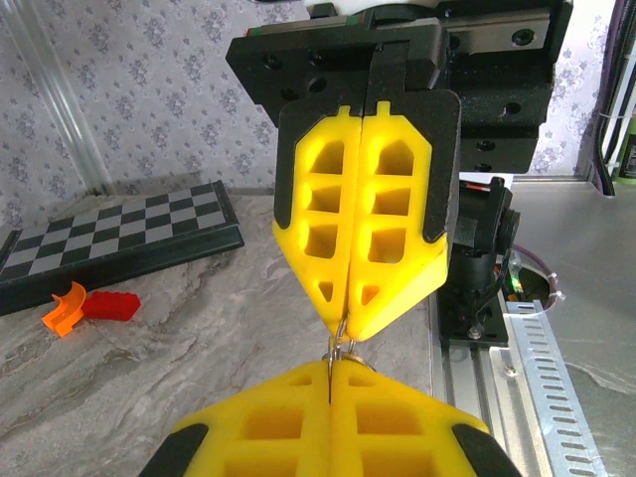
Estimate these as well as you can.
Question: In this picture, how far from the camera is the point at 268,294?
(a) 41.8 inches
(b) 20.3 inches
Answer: b

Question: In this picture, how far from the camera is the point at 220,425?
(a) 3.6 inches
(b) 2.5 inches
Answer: b

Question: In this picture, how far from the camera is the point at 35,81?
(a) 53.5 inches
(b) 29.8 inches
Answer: b

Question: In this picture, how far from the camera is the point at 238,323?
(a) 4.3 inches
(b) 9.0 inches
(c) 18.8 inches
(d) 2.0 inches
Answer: c

